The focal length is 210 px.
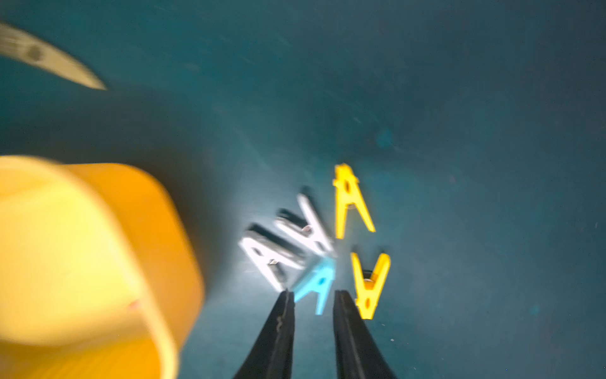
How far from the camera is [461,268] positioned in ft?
0.632

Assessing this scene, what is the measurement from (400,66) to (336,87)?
5.1 cm

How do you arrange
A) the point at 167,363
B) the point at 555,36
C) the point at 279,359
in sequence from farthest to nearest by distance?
the point at 555,36 > the point at 167,363 > the point at 279,359

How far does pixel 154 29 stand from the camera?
16.0 centimetres

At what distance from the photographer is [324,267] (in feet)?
0.612

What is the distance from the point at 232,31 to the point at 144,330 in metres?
0.253

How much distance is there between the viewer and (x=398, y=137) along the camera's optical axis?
0.173 m

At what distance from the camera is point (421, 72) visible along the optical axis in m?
0.165

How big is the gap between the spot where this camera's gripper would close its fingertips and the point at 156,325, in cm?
9.5

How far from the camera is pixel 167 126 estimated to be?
0.170 metres

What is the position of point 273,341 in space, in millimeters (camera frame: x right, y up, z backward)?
(-10, -48, -70)

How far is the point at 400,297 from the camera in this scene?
0.197 m

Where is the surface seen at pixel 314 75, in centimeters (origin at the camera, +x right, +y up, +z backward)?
(0.7, 8.0, -16.5)

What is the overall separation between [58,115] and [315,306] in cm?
26.2

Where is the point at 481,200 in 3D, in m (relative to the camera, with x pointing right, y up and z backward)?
(0.151, -0.011, -0.182)

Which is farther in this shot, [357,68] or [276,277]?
[276,277]

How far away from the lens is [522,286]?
0.644ft

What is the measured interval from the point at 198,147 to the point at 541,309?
342mm

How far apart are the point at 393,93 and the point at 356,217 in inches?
3.86

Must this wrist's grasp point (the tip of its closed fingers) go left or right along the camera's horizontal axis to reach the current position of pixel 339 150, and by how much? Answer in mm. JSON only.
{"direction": "right", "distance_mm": 23}

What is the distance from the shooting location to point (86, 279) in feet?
0.623

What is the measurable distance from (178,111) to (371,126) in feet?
0.506

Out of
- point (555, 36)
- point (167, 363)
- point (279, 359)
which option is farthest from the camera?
point (555, 36)

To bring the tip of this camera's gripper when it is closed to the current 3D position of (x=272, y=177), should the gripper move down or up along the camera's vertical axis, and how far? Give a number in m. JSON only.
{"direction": "up", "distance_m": 0.058}

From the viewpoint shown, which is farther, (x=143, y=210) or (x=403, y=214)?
(x=403, y=214)

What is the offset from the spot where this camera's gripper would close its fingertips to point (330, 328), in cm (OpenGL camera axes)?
(1.9, -7.5, -10.8)
